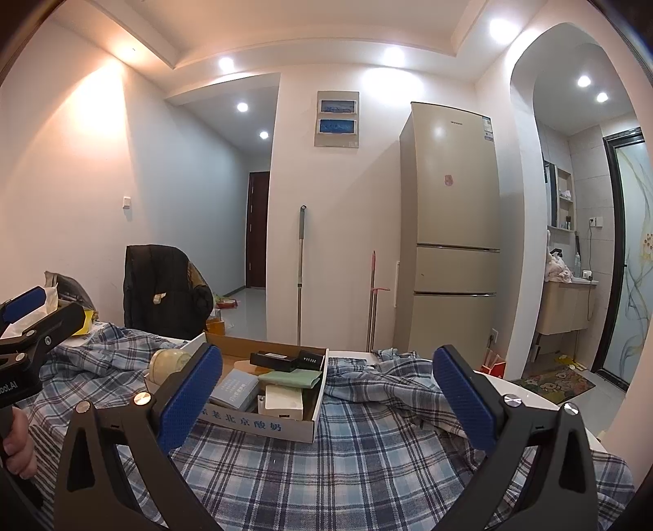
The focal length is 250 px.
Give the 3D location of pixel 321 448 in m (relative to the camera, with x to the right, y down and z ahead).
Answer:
(-0.005, 0.196, 0.232)

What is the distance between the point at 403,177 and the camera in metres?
1.53

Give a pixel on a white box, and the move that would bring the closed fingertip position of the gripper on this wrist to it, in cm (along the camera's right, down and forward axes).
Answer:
[283,402], offset (-5.0, 11.5, 13.4)

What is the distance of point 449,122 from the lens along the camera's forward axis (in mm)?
1082

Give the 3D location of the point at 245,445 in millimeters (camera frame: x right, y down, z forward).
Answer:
(-91, 194, 223)

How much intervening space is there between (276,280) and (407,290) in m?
0.91

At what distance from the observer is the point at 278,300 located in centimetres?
178.4

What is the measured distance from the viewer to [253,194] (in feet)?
14.09

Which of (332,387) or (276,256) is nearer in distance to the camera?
(332,387)

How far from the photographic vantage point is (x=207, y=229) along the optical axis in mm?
3044

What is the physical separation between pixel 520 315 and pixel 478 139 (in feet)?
3.63

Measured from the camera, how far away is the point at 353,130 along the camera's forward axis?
5.256ft

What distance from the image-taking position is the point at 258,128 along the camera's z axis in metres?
2.92

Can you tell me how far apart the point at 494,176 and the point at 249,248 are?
4.04 m

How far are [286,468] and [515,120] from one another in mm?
1990

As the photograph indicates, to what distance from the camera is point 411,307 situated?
1.26m

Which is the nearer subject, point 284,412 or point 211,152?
point 284,412

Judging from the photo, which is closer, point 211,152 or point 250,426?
point 250,426
